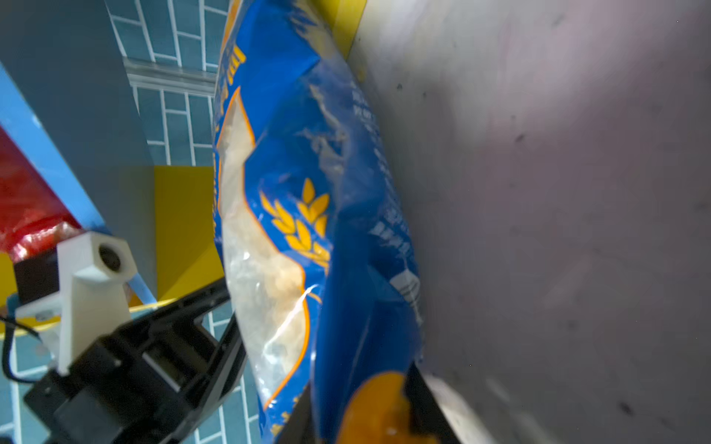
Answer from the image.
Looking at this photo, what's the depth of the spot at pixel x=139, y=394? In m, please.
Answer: 0.111
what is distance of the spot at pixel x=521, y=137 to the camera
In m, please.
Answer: 0.067
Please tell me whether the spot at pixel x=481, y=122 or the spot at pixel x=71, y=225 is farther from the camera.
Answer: spot at pixel x=71, y=225
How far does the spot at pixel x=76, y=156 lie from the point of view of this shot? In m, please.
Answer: 0.138
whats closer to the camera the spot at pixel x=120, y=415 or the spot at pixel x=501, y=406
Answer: spot at pixel x=501, y=406
